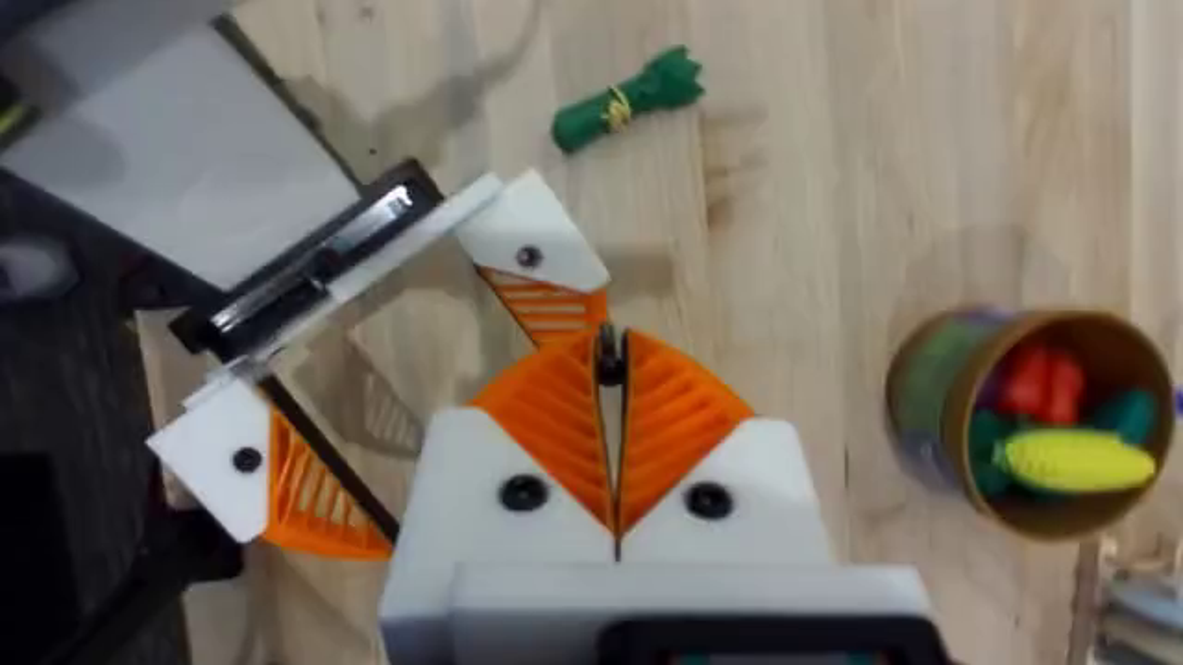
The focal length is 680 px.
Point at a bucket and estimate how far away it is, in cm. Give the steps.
Location: (954, 350)
Endpoints: (1027, 534), (1031, 310)
Apparent span = √((1031 − 1027)² + (534 − 310)²) = 224 px
Real span ≈ 13.7 cm
Distance from the camera = focal length × real span ÷ apparent span = 680 × 13.7 ÷ 224 = 41.6 cm
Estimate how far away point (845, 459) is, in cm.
48.2
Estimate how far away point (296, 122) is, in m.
0.197
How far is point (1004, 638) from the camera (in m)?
0.516
